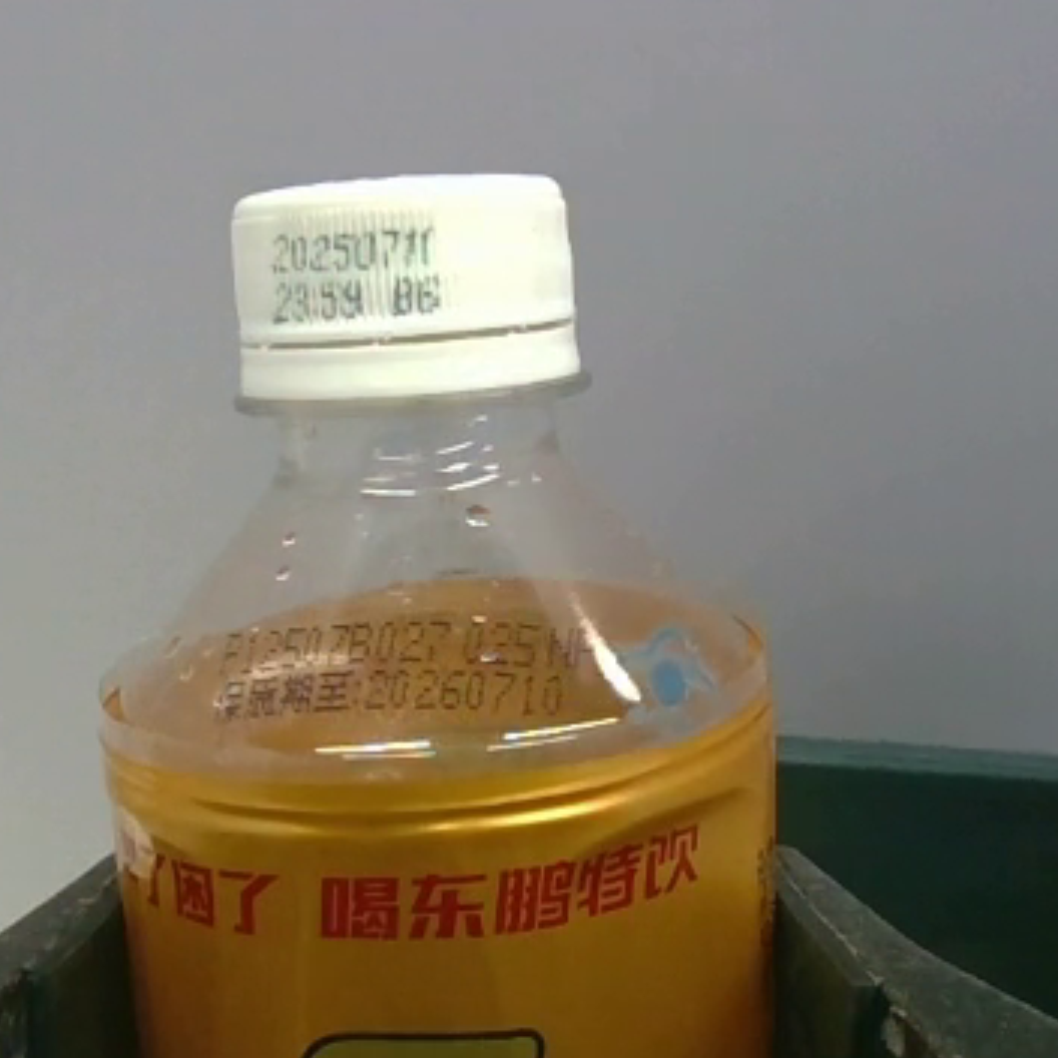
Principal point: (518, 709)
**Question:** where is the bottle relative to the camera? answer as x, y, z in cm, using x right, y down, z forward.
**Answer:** [-0.6, 0.1, 10.5]

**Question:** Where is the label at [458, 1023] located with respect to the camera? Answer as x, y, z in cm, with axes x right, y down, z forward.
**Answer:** [-0.5, 2.5, 10.6]

